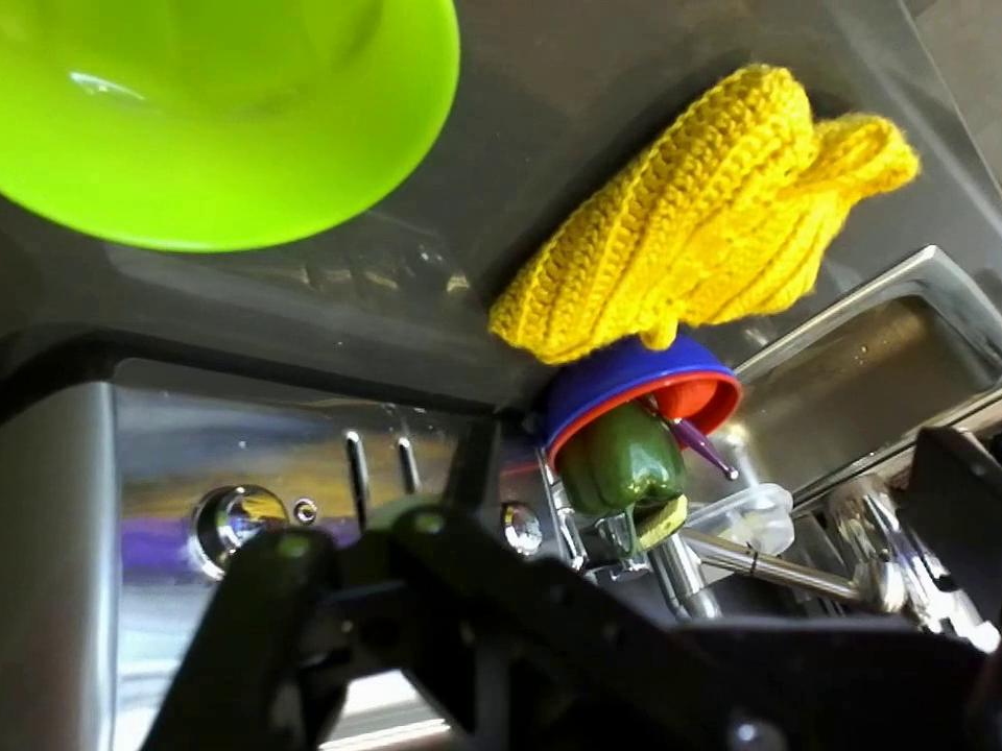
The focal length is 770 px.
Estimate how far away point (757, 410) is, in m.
1.132
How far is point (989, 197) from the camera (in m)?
0.502
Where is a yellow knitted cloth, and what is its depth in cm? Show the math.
Pixel: (689, 246)
Opposite edges: (569, 361), (837, 118)
Span in pixels = √((837 - 569)² + (361 - 118)²) = 362 px
Physical span ≈ 17.6 cm
Distance = focal length × physical span / span in pixels = 770 × 17.6 / 362 = 37.4 cm
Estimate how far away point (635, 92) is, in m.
0.318
